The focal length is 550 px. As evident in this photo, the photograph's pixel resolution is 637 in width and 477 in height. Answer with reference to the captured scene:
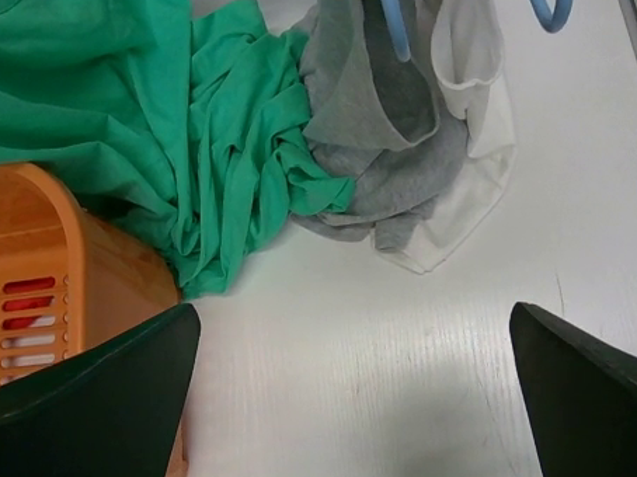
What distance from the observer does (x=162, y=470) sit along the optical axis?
12.7 cm

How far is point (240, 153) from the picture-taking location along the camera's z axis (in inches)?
16.50

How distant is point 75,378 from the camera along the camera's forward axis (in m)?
0.096

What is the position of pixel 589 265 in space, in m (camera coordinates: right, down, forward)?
(0.209, 0.021, 0.407)

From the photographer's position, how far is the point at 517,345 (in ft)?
0.471

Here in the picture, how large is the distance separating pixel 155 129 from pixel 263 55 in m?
0.101

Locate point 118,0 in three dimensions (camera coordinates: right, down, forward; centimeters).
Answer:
(-14.2, -17.0, 40.5)

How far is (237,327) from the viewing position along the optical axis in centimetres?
45.9

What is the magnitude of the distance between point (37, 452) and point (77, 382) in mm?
16

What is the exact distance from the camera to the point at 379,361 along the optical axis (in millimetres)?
426

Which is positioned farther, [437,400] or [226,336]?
[226,336]

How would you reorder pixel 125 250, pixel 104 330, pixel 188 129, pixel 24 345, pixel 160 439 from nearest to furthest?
pixel 160 439
pixel 104 330
pixel 125 250
pixel 188 129
pixel 24 345

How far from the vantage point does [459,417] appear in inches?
15.84

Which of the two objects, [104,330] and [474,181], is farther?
[474,181]

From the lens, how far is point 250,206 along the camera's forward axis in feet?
1.343

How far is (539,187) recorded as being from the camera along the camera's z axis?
430 mm

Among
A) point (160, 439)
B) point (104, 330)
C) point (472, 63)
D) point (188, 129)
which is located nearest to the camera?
point (160, 439)

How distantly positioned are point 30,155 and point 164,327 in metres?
0.244

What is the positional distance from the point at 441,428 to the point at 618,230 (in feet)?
0.672

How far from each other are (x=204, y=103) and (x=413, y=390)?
27.5cm

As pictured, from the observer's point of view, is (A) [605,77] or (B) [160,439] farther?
(A) [605,77]

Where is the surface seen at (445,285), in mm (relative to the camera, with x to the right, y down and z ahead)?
(101, 37, 428)

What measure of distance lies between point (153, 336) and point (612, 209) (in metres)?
0.396
